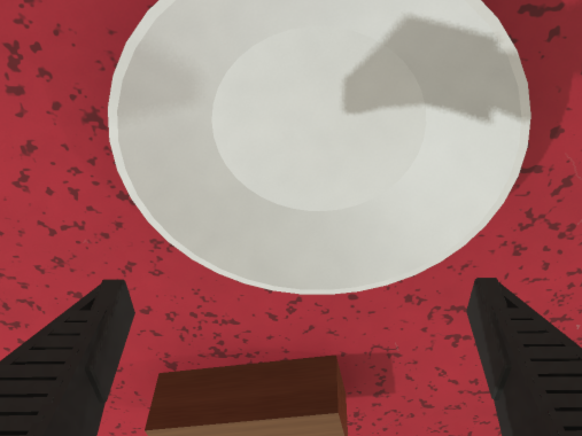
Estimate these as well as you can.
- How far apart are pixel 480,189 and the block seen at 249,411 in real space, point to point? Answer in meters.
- 0.171 metres
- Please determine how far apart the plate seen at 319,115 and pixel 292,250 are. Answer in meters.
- roughly 0.063 metres
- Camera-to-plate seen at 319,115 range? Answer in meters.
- The depth is 0.198 metres.
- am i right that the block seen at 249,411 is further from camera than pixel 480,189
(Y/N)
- Y.
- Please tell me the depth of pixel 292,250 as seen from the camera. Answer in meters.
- 0.232 metres, roughly.
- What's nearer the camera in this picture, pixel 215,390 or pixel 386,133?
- Pixel 386,133, it seems.
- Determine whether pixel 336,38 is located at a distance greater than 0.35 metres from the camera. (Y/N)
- N.
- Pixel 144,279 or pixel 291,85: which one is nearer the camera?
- Pixel 291,85 is in front.
